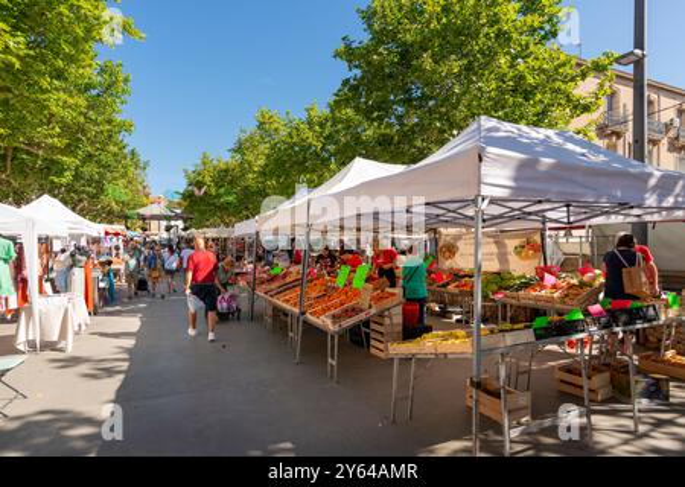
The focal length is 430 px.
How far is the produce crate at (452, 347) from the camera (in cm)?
392.8
